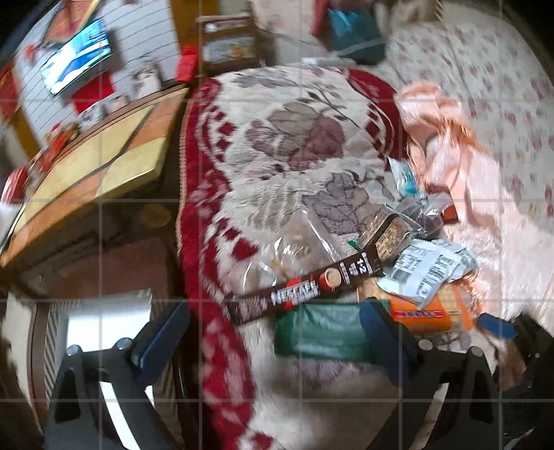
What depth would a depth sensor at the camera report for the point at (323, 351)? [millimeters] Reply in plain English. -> Close to 150 mm.
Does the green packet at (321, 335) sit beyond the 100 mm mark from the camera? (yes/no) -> Yes
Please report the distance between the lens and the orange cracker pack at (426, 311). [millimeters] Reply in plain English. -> The camera is 146 mm from the orange cracker pack at (426, 311).
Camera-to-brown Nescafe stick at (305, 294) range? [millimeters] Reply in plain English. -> Approximately 170 mm.
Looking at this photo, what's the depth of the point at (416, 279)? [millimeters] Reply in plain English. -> 151 mm or so.
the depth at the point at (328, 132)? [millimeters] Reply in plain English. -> About 337 mm from the camera.
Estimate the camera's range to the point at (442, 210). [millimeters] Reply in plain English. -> The camera is 165 mm from the point at (442, 210).
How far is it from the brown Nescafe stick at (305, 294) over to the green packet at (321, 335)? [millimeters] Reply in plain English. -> About 37 mm.
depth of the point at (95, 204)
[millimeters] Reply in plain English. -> Depth: 344 mm.
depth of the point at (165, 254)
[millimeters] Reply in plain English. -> Somewhere near 242 mm.
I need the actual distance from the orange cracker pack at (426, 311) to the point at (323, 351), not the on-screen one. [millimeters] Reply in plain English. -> Best guess: 99 mm.
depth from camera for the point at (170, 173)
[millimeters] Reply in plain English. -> That's 429 mm.
